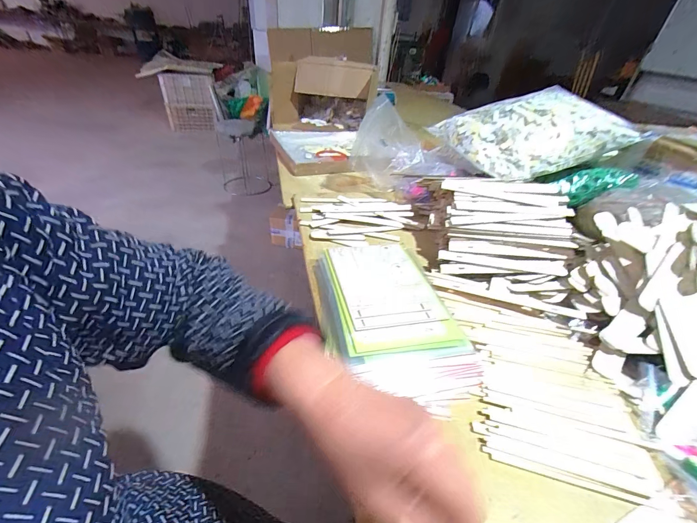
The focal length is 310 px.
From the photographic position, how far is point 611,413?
1.139 ft

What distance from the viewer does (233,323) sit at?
27.0cm

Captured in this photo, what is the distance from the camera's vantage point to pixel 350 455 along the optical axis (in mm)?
195

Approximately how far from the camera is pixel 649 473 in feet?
0.998

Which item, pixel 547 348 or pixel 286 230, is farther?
pixel 286 230

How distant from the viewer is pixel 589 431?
32.9cm

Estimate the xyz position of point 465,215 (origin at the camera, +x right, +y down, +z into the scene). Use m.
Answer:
(0.198, -0.077, 0.527)

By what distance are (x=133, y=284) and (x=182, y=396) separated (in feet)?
3.093

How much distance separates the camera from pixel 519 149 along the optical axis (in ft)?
2.110

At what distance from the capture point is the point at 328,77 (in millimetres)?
1111

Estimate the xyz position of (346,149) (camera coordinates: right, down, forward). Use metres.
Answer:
(-0.007, -0.350, 0.975)

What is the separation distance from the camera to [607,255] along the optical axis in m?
0.459

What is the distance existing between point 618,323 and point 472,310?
0.598 feet

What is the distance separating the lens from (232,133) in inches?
76.12

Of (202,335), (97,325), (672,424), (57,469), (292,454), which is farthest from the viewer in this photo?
(292,454)

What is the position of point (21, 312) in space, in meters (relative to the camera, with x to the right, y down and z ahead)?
(-0.171, 0.027, 0.162)

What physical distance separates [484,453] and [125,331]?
1.156 feet

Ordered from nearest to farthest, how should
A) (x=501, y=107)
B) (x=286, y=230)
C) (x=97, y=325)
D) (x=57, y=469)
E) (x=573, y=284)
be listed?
(x=57, y=469), (x=97, y=325), (x=573, y=284), (x=501, y=107), (x=286, y=230)

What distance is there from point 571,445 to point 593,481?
3.2 centimetres

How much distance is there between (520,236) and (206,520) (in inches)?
23.22

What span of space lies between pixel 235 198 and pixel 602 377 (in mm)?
2106

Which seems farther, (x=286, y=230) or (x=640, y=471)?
(x=286, y=230)
